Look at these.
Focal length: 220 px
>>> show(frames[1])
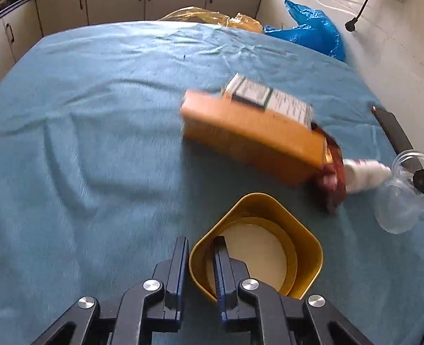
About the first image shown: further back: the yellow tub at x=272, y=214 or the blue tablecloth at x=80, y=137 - The blue tablecloth.
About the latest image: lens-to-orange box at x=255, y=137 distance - 13.2 centimetres.
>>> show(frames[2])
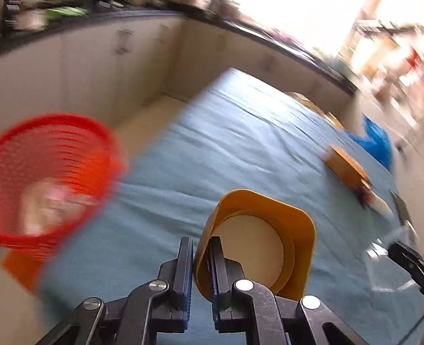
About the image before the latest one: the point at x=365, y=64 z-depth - 47.4 centimetres.
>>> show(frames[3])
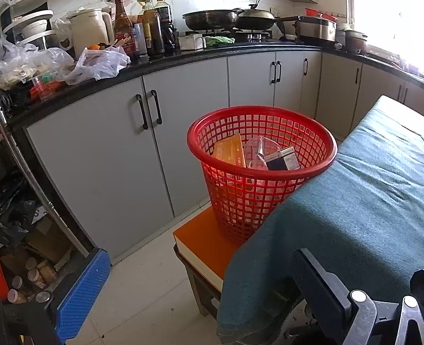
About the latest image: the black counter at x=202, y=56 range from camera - 72.5 centimetres.
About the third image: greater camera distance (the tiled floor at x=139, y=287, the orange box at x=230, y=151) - The tiled floor.
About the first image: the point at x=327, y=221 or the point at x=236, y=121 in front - The point at x=236, y=121.
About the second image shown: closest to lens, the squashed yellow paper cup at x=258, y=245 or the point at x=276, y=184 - The squashed yellow paper cup at x=258, y=245.
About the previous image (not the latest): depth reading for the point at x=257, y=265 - 13.1 centimetres.
